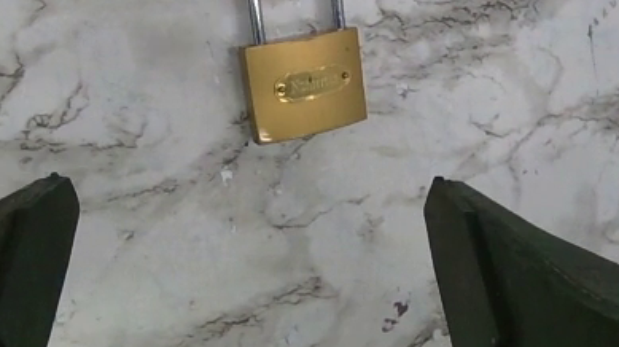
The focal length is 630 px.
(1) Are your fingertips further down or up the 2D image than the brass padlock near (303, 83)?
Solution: In the 2D image, the fingertips appear further down.
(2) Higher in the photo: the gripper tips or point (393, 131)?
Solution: Point (393, 131) is higher in the photo.
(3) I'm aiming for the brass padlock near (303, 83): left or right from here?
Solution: It's right for the brass padlock.
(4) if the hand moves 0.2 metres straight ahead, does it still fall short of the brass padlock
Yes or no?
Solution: no
